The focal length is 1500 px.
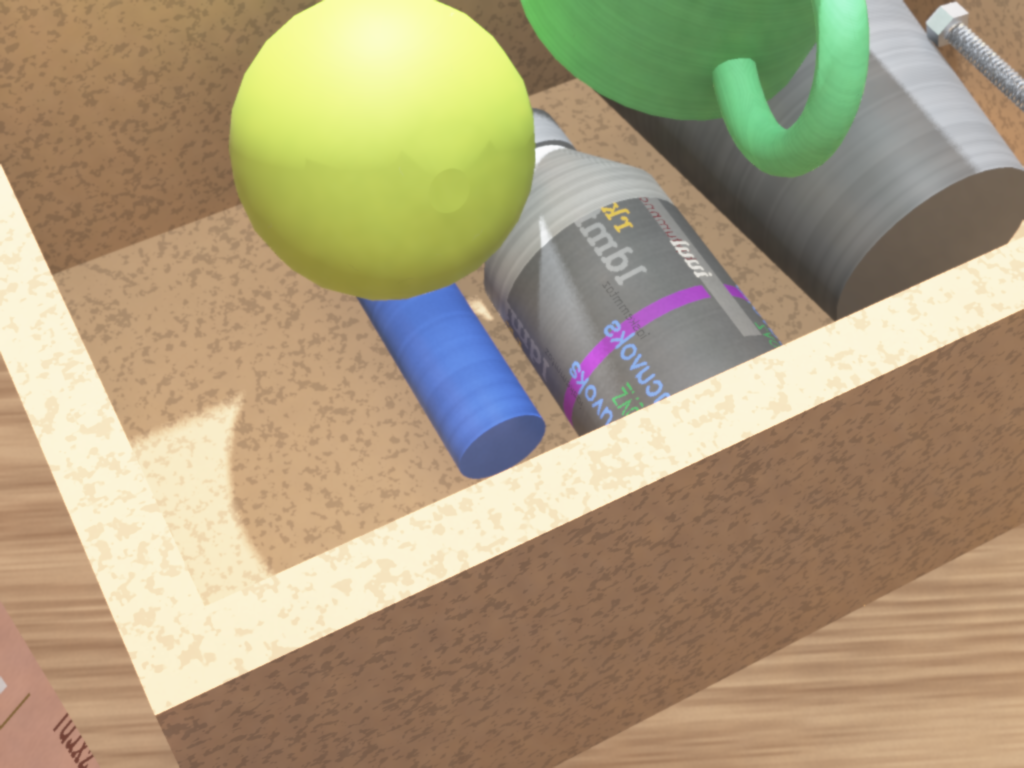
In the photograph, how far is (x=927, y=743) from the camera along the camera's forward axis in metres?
0.349

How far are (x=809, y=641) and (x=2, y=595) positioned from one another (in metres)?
0.196

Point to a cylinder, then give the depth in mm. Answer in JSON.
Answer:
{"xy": [459, 380], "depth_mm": 371}

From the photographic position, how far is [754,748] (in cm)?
34.8

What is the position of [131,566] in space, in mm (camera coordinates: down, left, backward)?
(29, 60, -238)

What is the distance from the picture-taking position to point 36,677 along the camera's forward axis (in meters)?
0.183

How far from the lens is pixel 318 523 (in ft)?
1.230

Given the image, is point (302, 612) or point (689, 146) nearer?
point (302, 612)

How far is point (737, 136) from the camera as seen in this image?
32.3 centimetres

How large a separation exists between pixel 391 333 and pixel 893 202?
129 mm

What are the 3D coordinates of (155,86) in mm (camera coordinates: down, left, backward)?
(-76, 91, -383)

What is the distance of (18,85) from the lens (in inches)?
14.23

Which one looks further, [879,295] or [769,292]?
[769,292]

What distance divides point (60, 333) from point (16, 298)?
0.012m

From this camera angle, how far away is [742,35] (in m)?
0.320

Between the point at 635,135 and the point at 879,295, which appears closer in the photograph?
the point at 879,295

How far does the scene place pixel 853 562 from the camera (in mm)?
337
